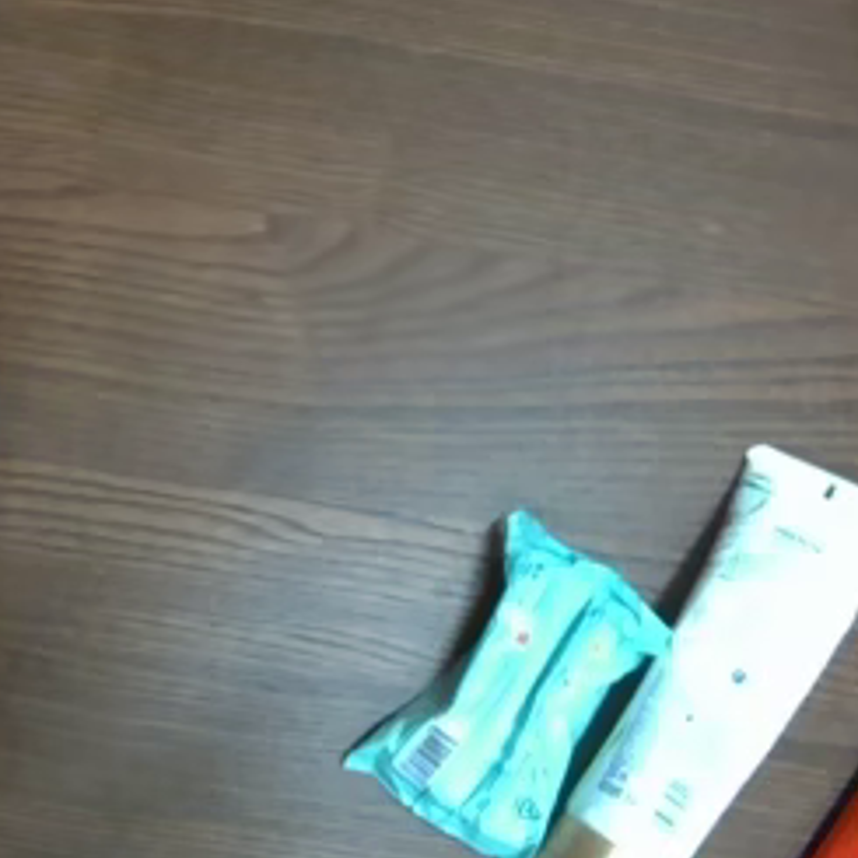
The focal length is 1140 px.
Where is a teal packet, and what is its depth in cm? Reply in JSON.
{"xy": [467, 754], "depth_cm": 44.3}
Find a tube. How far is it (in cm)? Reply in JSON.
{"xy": [817, 537], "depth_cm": 46.3}
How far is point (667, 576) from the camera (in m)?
0.489
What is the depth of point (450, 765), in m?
0.443
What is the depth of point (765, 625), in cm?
45.3
